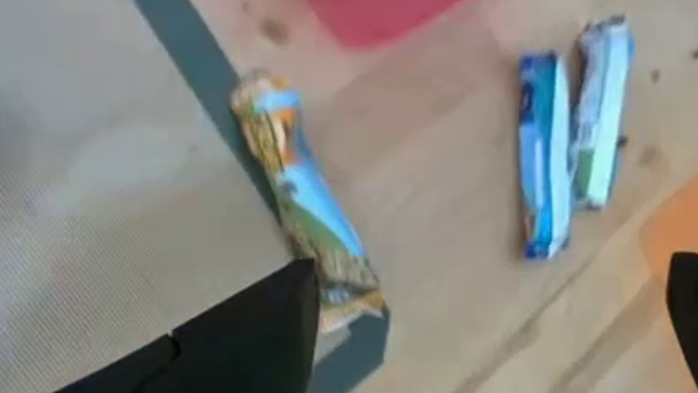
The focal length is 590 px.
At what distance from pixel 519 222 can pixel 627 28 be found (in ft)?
0.574

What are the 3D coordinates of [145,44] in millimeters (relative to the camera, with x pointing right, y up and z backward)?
(-101, 77, -312)

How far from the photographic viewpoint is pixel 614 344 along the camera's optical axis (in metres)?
0.397

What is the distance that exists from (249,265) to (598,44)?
26.8cm

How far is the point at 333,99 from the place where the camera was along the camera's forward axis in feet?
1.117

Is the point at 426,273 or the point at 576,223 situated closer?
the point at 426,273

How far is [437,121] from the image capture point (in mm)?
360

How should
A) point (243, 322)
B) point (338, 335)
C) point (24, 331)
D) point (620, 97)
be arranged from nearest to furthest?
point (243, 322), point (24, 331), point (338, 335), point (620, 97)

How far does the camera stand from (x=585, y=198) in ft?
1.226

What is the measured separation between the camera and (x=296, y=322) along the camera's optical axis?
0.095 m

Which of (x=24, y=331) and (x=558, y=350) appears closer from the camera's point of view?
(x=24, y=331)

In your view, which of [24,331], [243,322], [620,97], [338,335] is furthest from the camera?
[620,97]

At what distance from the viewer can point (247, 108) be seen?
307 mm

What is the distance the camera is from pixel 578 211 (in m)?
0.392

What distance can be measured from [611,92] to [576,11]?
0.069 m

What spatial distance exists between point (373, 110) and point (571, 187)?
0.137m

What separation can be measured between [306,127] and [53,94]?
0.396ft

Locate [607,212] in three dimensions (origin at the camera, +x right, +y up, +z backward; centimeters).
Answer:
(18.3, -1.2, -39.9)

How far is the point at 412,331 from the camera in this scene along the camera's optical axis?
35.1cm

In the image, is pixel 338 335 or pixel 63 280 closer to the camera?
pixel 63 280

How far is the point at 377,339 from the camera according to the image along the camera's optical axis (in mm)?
344

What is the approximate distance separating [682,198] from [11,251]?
0.425 metres

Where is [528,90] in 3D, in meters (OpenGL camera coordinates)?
(0.117, 0.069, -0.371)
